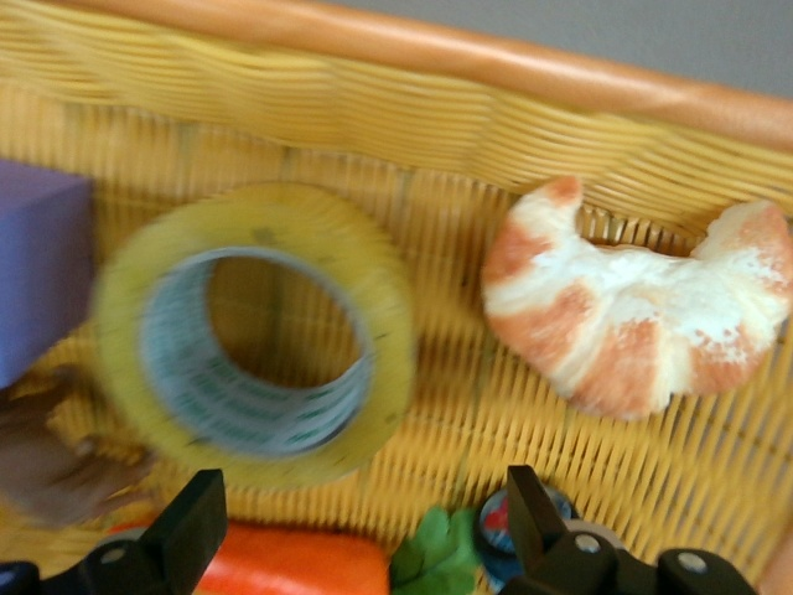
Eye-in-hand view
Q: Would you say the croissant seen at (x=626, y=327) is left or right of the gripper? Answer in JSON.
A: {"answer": "right"}
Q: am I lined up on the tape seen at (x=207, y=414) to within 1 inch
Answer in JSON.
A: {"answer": false}
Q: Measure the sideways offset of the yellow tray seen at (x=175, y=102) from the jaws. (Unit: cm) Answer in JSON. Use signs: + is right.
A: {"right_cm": -6.6}
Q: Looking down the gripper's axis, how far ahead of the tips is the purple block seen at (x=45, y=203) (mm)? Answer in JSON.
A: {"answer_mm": 13}
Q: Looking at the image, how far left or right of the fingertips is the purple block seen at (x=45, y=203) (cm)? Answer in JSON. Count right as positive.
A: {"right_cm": -11.2}
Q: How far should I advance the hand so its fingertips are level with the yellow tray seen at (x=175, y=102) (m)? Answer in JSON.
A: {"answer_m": 0.016}
